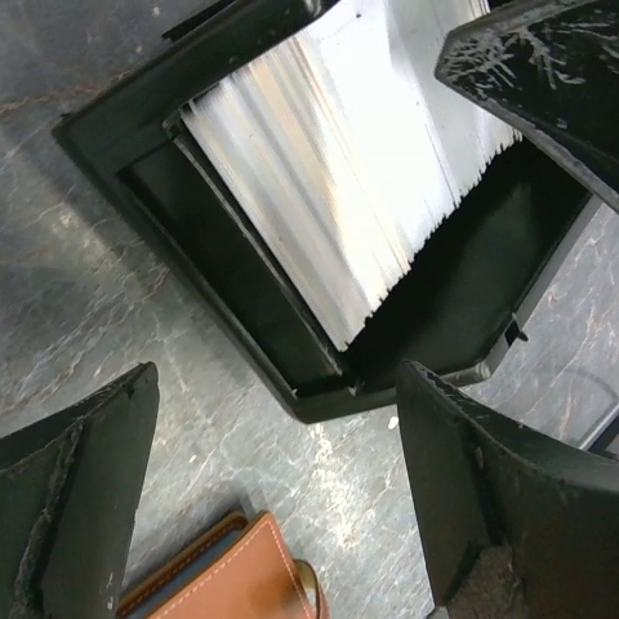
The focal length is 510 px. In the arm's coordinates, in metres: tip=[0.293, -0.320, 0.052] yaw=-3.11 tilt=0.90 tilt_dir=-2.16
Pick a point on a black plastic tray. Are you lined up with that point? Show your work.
Black plastic tray: at (453, 315)
Going straight down, the gripper lands at: (252, 368)
Error right in the image ≈ 0.057 m
Error up in the image ≈ 0.015 m
Image right, in the arm's axes = (cos(yaw), sin(yaw)) = (cos(-3.11), sin(-3.11)) = (-1.000, -0.032)
Image up, in the arm's axes = (-sin(yaw), cos(yaw)) = (0.032, -1.000)
Move = error right * image right + error up * image up = 0.057 * (-1.000, -0.032) + 0.015 * (0.032, -1.000) = (-0.057, -0.017) m
Goal = tip + move = (0.293, -0.320) + (-0.057, -0.017) = (0.236, -0.337) m
Distance to move = sqrt((-0.057)^2 + (-0.017)^2) = 0.059 m
Lined up (within 0.02 m)? 0.059 >= 0.02, so no
